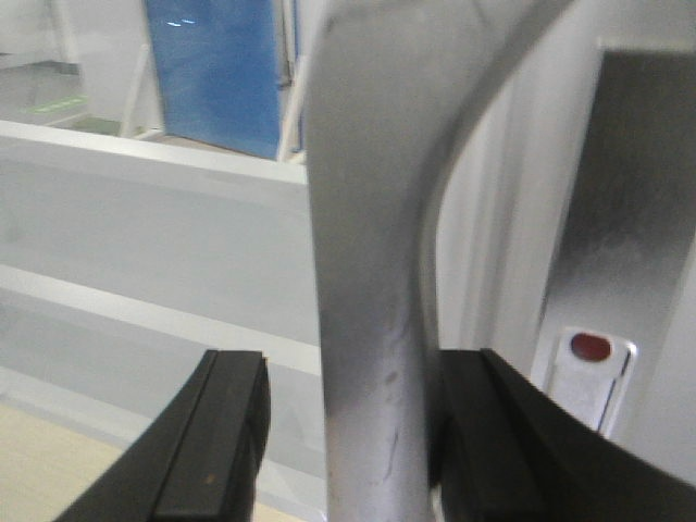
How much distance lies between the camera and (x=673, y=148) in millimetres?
147

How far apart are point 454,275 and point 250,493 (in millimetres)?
133

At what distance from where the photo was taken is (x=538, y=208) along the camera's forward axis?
0.177m

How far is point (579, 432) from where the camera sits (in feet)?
0.261

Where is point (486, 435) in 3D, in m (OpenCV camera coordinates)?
(0.021, 0.030, 0.084)

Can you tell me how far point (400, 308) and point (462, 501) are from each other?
3.0 centimetres

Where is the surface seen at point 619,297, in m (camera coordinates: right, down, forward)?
(0.086, 0.018, 0.173)

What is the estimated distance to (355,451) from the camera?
0.315ft

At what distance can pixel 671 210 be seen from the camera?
0.506 ft

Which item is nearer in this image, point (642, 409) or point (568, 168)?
point (568, 168)

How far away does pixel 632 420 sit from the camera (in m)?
0.195

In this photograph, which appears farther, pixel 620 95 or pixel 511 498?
pixel 620 95

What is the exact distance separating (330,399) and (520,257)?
0.113 m

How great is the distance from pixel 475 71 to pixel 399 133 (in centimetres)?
1.2

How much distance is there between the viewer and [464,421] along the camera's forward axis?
0.088 metres

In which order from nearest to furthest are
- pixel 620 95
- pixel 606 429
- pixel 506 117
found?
pixel 620 95
pixel 506 117
pixel 606 429

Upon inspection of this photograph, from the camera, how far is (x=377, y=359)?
0.293 ft

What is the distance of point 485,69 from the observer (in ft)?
0.204

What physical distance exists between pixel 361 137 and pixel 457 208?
132 millimetres

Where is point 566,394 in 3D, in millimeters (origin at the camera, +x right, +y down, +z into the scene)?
(79, 56, 199)

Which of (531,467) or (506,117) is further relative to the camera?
(506,117)

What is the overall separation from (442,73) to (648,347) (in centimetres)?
15.4

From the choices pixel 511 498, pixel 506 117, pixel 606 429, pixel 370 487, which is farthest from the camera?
pixel 606 429
